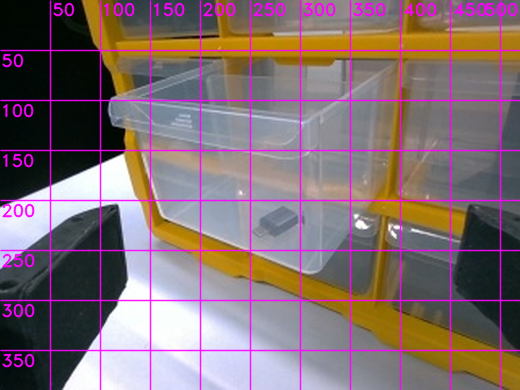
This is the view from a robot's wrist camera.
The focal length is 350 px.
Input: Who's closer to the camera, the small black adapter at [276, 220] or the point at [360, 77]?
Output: small black adapter at [276, 220]
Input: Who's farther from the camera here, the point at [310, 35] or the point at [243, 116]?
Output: point at [310, 35]
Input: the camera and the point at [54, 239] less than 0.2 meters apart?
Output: Yes
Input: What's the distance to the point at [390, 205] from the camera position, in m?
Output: 0.219
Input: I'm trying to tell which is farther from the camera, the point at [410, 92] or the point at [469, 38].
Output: point at [410, 92]
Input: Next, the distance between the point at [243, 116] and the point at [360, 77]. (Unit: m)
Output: 0.095
